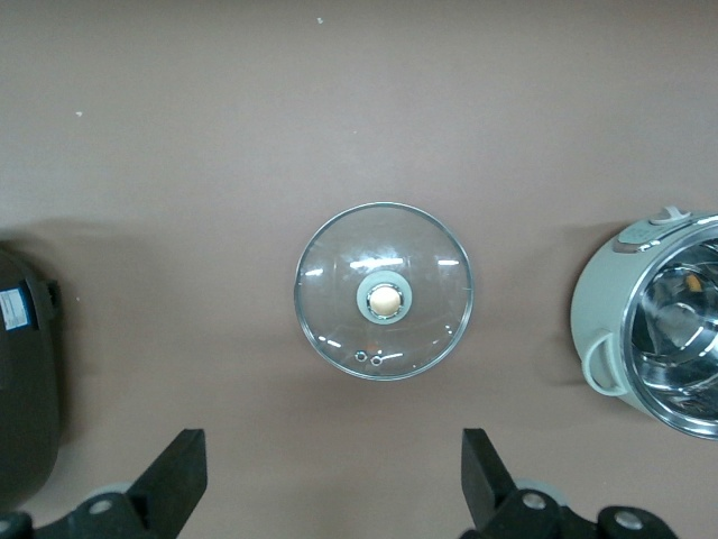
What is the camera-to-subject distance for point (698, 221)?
464 mm

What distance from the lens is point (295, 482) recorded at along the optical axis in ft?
2.019

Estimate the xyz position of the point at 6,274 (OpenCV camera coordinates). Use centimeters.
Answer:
(-41.7, 0.0, 50.4)

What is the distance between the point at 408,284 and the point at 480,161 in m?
0.187

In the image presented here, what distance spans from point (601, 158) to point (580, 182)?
4.1 centimetres

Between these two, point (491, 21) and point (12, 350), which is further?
point (491, 21)

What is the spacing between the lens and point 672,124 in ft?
1.839

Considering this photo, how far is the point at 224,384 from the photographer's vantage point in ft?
1.972

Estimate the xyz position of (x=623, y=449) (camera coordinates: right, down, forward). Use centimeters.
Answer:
(36.8, 24.7, 60.7)

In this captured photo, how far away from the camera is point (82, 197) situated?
0.575m

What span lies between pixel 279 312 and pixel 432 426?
10.39 inches

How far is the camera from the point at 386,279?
558mm

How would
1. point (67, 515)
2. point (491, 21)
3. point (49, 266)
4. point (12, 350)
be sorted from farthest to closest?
point (49, 266)
point (491, 21)
point (12, 350)
point (67, 515)

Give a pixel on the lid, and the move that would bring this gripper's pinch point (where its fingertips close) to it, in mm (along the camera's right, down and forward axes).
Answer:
[338, 282], offset (-22, -52, 421)

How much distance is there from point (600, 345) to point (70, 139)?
0.710m

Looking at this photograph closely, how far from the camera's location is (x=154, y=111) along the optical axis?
563 millimetres

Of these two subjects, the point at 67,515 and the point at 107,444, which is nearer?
the point at 67,515

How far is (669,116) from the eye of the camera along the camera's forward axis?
559 mm
